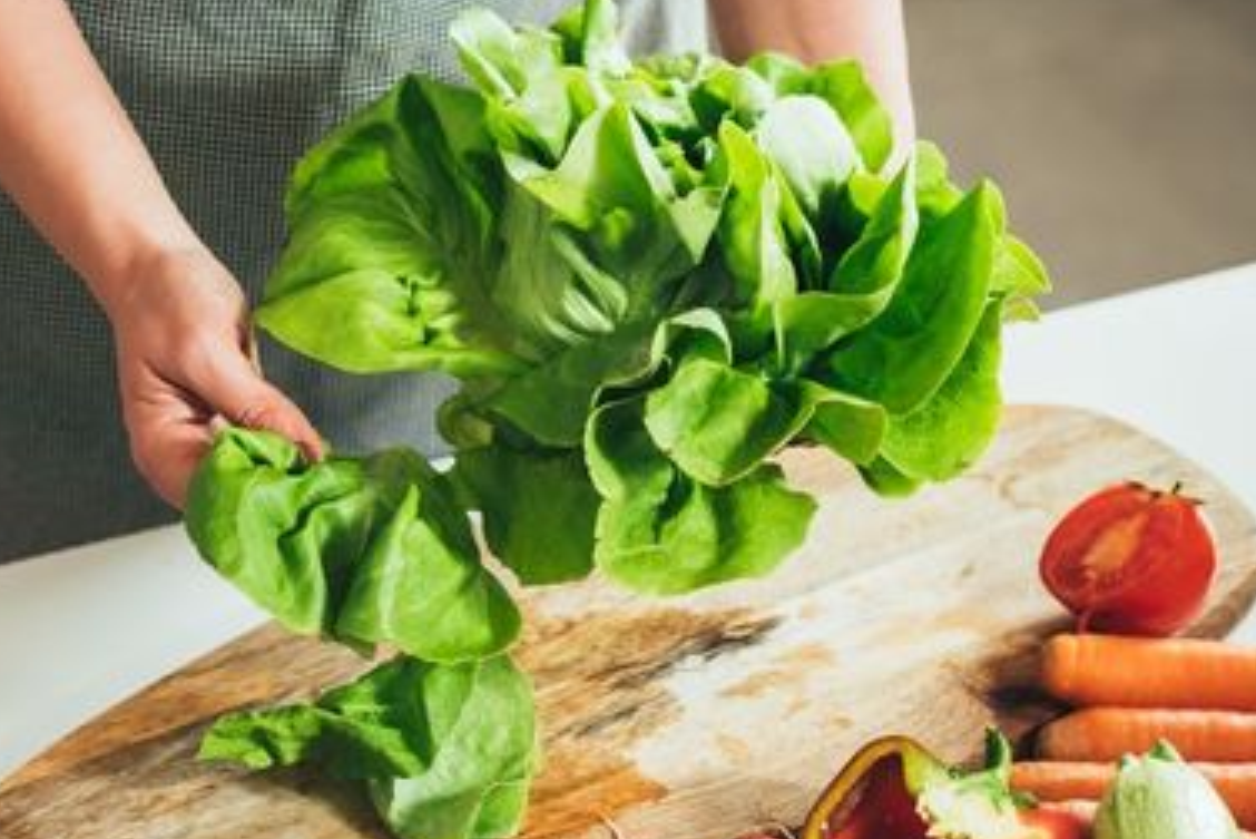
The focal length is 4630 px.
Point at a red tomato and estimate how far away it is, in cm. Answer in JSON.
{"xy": [1130, 559], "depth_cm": 184.0}
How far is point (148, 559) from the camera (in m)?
1.90
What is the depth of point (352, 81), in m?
1.98
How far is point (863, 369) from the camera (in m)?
1.68
